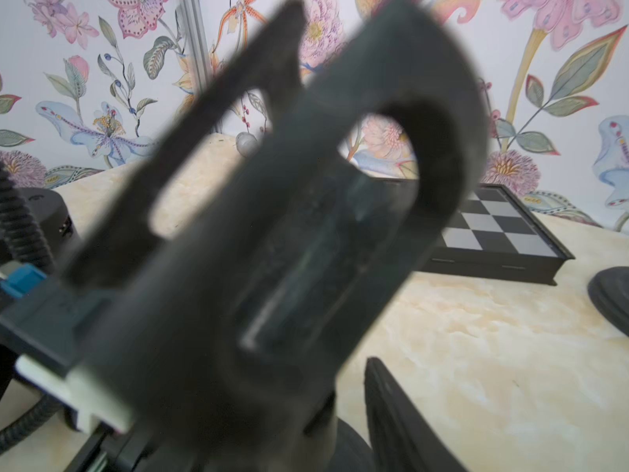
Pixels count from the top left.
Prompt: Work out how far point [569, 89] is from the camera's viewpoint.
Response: 0.371 meters

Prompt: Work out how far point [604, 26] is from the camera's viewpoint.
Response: 0.332 meters

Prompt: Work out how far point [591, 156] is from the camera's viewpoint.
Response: 0.394 meters

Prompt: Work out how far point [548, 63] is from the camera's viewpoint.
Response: 0.368 meters

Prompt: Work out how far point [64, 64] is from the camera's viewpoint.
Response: 0.459 meters

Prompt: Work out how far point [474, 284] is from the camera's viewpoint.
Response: 0.311 meters

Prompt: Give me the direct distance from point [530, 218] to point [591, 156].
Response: 0.149 meters

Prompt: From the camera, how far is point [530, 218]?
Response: 0.355 meters

